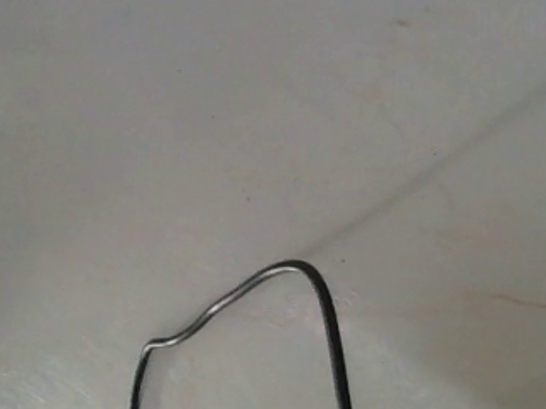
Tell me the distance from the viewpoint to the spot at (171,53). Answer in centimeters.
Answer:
~13.2 centimeters
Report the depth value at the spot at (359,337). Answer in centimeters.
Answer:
~11.8 centimeters
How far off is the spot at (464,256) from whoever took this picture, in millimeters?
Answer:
~106 millimeters
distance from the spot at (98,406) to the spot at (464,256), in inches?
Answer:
~3.9 inches
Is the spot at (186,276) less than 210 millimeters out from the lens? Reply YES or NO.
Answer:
YES
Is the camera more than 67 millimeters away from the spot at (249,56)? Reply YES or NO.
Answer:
YES
